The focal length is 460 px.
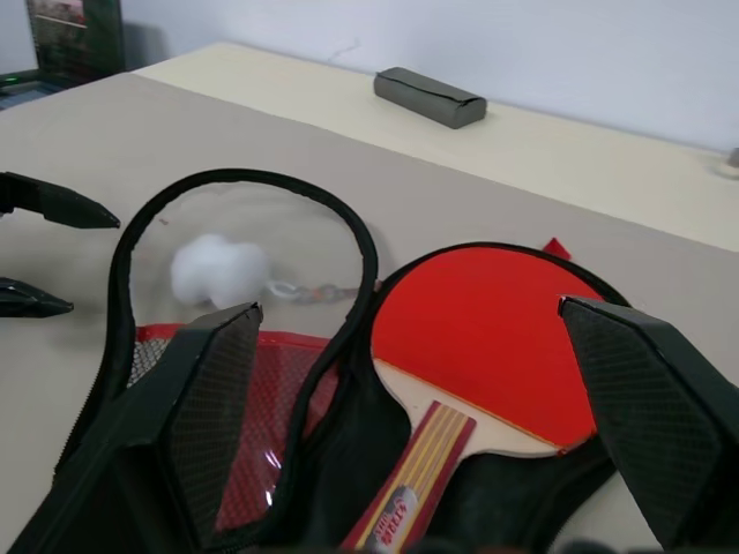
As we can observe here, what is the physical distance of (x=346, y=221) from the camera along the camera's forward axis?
361 millimetres

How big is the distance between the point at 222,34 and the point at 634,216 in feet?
2.527

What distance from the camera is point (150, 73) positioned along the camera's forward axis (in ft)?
2.266

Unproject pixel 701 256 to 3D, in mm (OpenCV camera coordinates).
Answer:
(275, -17, 372)

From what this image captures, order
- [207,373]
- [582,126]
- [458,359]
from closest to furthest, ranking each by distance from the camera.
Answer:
[207,373] < [458,359] < [582,126]

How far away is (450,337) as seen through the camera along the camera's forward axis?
286 millimetres

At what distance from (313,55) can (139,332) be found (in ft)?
2.096

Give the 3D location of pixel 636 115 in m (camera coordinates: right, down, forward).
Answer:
(0.327, -0.195, 0.547)

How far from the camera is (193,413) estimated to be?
66 millimetres

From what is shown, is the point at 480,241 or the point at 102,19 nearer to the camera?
the point at 480,241

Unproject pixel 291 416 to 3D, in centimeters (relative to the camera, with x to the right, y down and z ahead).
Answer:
(-3.9, 7.3, 24.2)

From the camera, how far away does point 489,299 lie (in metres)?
0.312

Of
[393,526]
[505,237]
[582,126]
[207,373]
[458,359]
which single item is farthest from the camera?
[582,126]

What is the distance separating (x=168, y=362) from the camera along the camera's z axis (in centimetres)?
7.0

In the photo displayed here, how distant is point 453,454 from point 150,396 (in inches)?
7.41

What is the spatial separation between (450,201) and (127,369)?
0.982ft

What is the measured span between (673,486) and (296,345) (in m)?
0.224

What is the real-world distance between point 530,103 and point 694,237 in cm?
29.7

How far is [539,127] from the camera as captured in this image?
22.22 inches

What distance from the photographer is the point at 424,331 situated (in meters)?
0.289

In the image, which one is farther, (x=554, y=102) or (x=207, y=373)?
(x=554, y=102)

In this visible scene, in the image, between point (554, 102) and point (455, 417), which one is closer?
point (455, 417)

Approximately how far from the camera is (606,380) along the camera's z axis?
86 mm
